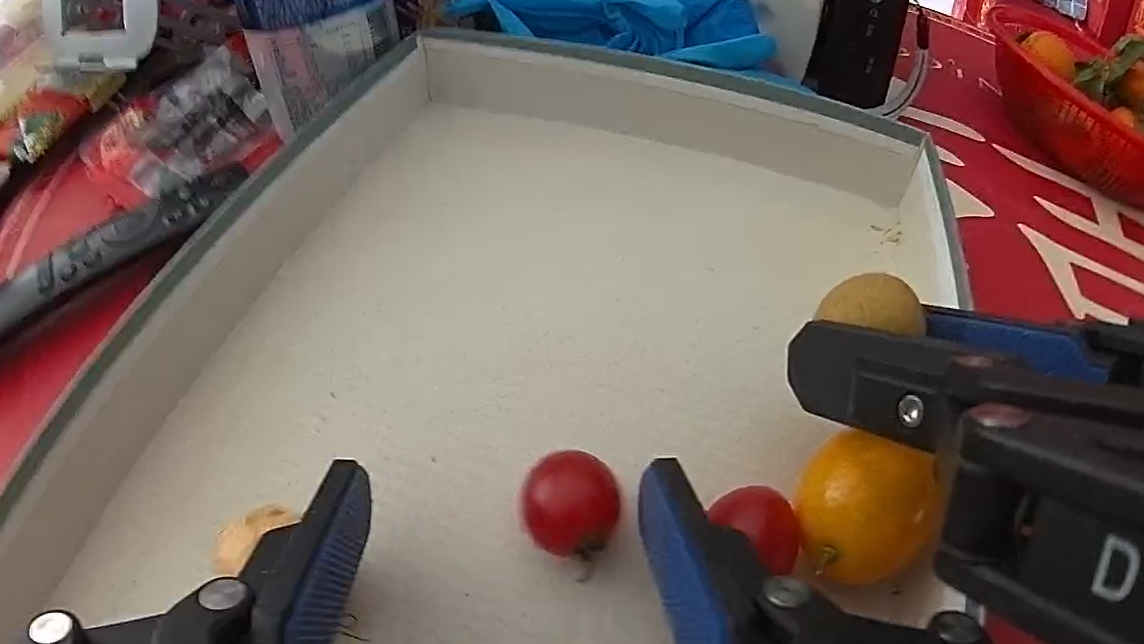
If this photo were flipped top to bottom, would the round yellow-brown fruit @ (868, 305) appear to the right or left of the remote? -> right
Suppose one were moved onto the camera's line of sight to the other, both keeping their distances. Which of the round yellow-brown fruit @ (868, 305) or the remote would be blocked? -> the remote
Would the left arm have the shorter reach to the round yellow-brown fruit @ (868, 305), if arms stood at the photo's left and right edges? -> no
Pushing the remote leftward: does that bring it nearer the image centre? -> no
